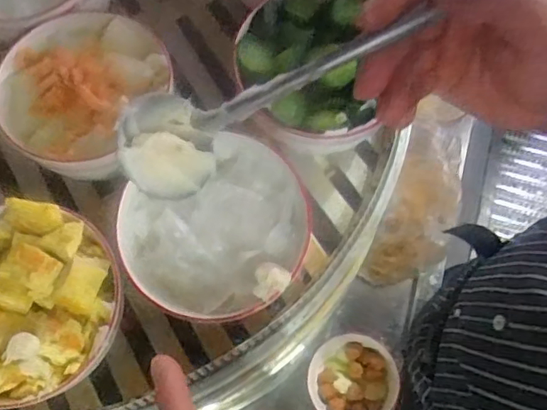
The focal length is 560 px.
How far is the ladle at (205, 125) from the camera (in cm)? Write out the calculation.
Endpoints: (118, 123), (440, 16)
Real size ≈ 16.6 cm
Size in pixels = √((440 − 118)² + (123 − 16)²) = 339 px
Distance = focal length × real size / size in pixels = 560 × 16.6 / 339 = 27.4 cm
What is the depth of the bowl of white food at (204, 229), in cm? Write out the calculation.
Endpoints: (116, 225), (309, 225)
Real size ≈ 13.6 cm
Size in pixels = 309 − 116 = 193 px
Distance = focal length × real size / size in pixels = 560 × 13.6 / 193 = 39.5 cm
